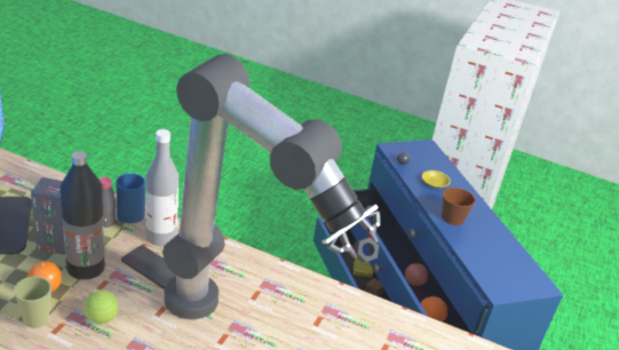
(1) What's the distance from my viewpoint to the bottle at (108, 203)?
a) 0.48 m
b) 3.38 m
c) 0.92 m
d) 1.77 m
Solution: d
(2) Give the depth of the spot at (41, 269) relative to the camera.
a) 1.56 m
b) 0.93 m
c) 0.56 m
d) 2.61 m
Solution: a
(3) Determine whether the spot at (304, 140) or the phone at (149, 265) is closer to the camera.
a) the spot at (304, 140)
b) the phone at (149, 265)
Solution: a
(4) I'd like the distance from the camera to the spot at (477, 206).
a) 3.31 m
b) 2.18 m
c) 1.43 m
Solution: b
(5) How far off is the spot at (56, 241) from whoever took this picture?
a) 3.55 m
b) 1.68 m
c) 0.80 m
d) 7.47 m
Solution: b
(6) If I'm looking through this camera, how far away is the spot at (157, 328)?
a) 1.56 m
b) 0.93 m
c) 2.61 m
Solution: a
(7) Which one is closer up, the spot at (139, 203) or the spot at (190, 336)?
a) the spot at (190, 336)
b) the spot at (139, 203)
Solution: a
